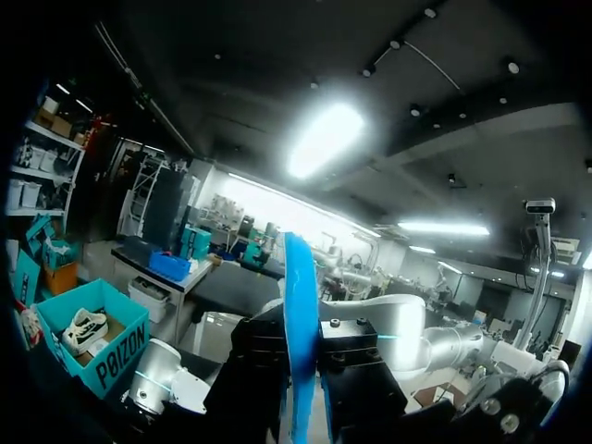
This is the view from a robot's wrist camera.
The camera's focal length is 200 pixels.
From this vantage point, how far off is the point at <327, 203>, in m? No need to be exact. 5.3 m.
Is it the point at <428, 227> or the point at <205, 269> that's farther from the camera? The point at <428, 227>.
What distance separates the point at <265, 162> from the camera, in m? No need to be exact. 4.7 m.
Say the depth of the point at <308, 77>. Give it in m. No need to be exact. 1.6 m.
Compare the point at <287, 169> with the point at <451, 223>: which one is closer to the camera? The point at <451, 223>.
